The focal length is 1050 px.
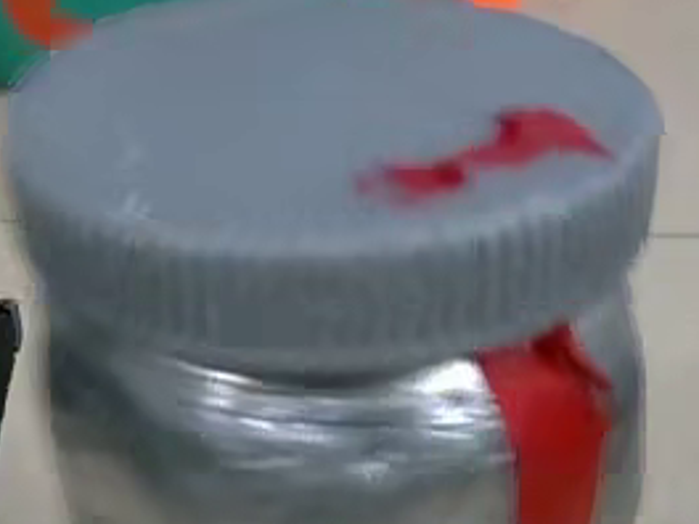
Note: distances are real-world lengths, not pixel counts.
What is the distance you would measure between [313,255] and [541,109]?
0.030 metres

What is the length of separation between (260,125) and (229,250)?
18 millimetres

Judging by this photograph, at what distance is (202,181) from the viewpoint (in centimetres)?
7.2

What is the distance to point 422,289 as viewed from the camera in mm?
67

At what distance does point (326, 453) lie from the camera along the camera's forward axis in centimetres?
6.7

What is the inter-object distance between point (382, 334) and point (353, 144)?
1.7cm

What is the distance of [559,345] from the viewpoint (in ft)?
0.254

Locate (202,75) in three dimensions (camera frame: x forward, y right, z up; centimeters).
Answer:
(8.9, -1.3, 1.6)

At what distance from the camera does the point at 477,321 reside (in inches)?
2.75

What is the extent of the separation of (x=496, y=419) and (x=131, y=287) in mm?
26

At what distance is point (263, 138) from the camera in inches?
3.05

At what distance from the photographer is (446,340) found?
0.069m

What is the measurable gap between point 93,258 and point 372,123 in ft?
0.080

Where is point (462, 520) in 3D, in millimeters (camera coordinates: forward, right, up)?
(71, 8, -18)

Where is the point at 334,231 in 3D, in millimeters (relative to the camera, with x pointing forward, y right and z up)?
(66, -1, 2)

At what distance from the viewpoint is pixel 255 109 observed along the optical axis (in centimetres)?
8.3

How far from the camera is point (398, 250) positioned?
6.6 cm
